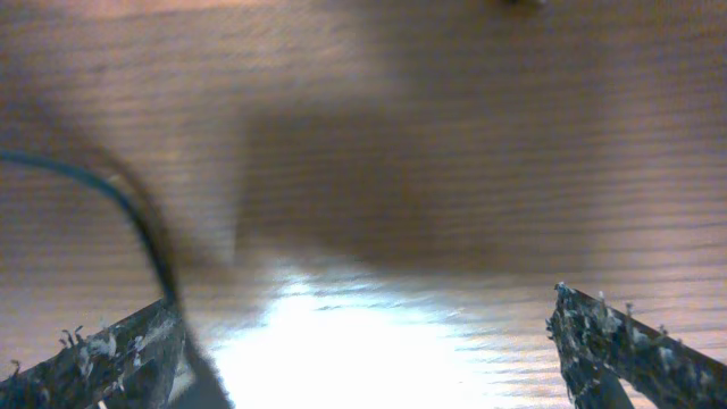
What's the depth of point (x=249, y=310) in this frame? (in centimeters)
12.3
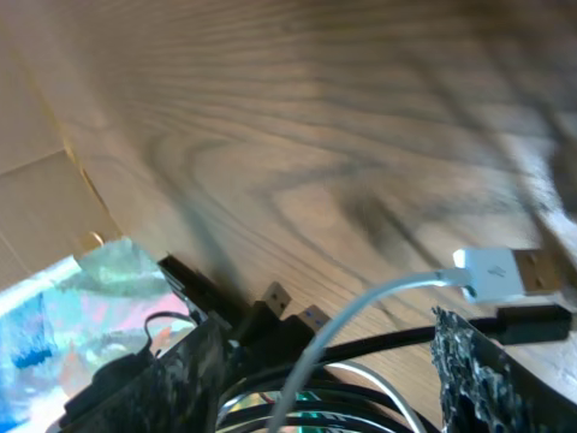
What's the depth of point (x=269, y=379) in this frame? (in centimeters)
15.2
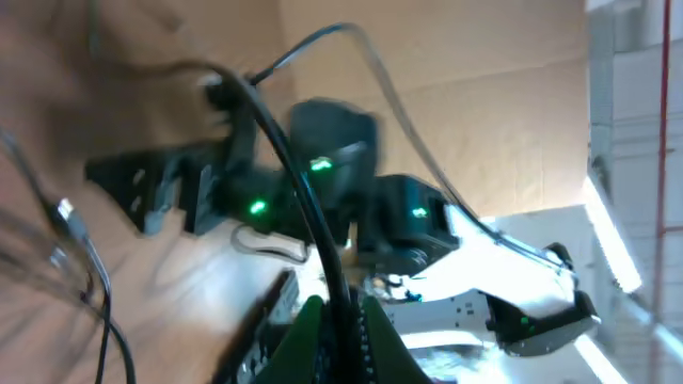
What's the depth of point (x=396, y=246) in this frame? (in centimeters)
27.6
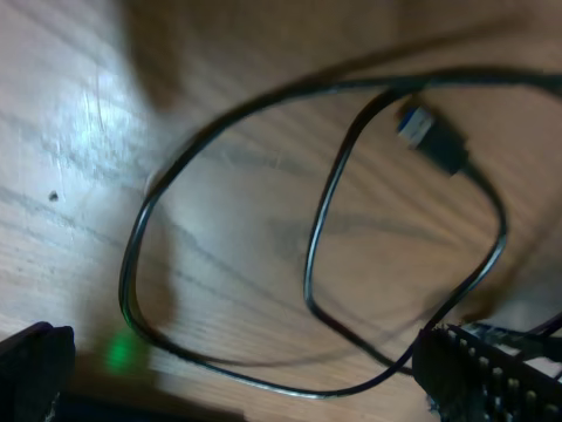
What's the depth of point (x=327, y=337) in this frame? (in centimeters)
24.6
